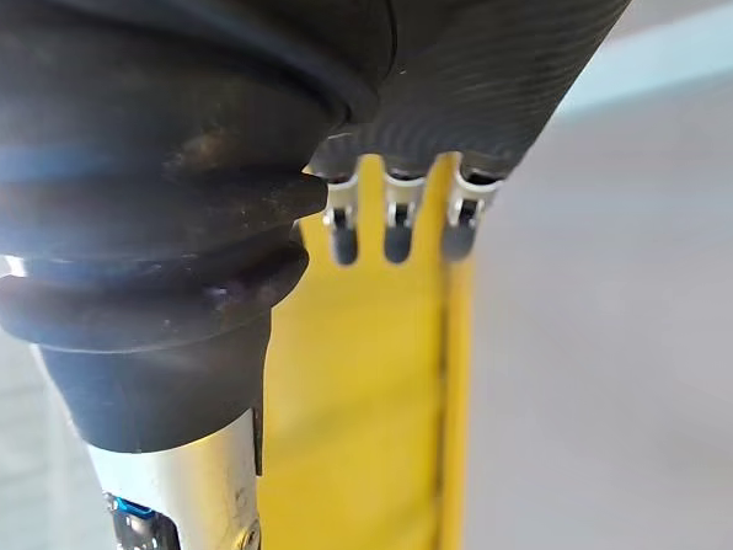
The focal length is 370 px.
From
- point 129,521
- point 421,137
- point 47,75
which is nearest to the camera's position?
point 47,75

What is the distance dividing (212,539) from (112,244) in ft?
0.22

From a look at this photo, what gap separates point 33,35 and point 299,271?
4.6cm

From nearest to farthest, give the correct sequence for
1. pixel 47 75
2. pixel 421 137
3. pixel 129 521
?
pixel 47 75, pixel 129 521, pixel 421 137

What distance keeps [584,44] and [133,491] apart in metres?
0.11

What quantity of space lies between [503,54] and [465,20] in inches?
0.44

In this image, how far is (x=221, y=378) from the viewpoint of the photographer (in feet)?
0.20

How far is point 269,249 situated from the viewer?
6.4 cm

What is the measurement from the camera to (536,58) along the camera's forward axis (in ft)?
0.23

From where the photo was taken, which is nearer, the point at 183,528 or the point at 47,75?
the point at 47,75

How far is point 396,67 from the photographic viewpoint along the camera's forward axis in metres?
0.07

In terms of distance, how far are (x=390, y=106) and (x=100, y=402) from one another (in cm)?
7.6

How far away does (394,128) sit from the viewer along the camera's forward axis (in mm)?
87

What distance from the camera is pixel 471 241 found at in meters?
0.18

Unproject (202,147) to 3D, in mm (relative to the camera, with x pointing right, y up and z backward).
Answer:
(-20, 15, -45)

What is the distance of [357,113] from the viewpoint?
62 mm

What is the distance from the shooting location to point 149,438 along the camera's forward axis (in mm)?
61

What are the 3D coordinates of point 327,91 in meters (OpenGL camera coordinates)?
(-0.006, 0.026, -0.055)

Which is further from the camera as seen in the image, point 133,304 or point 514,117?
point 514,117

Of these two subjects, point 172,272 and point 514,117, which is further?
point 514,117

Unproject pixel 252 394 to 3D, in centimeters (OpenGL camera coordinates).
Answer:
(-2.3, -2.4, -7.1)

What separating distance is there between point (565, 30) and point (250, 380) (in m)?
0.08

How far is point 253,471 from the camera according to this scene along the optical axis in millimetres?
80
